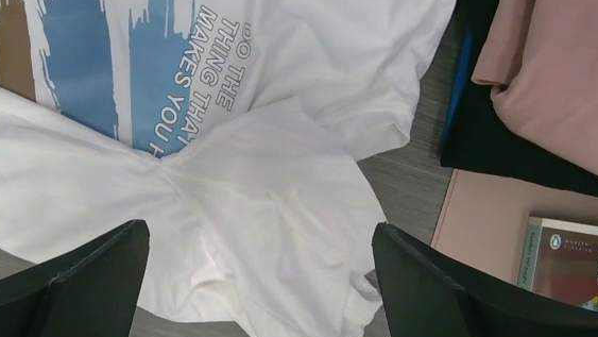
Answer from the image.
Which one is closer to the fingertips here, the black garment seen at column 480, row 145 or the book seen at column 563, row 256?
[A] the book [B] the black garment
-> B
Figure out the distance from the fingertips to the white cloth seen at column 262, row 214.
[A] 22.0 cm [B] 13.8 cm
-> B
